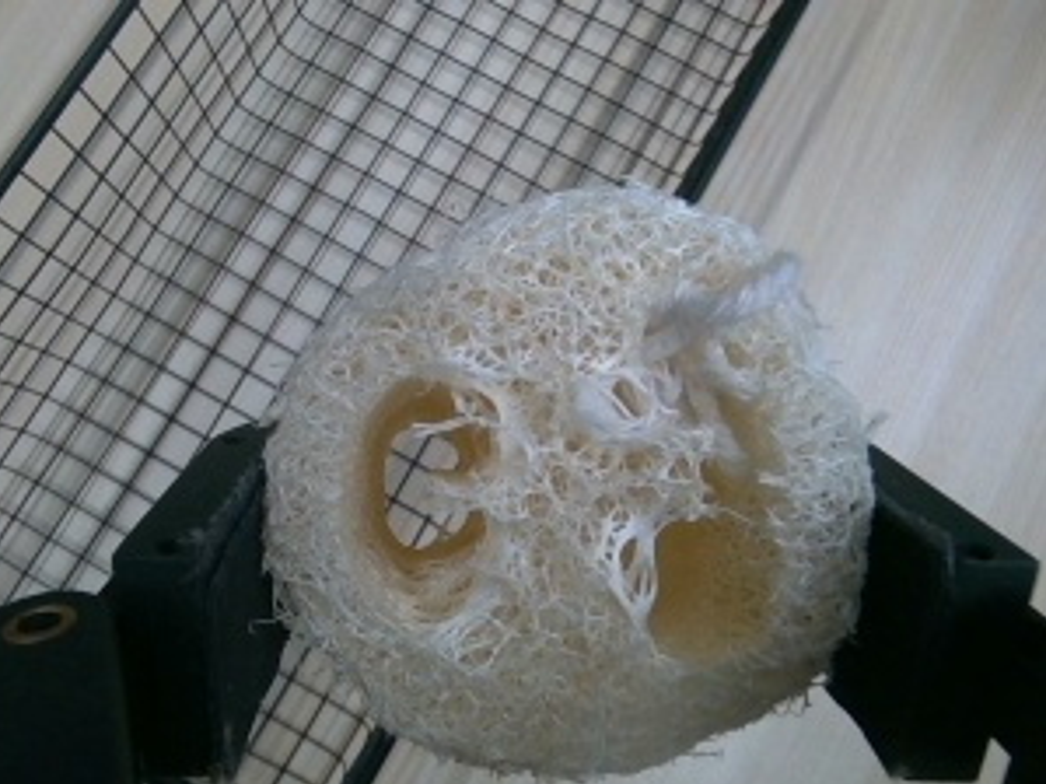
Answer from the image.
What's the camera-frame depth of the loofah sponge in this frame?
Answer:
7.5 centimeters
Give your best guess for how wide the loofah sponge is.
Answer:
6.2 centimeters
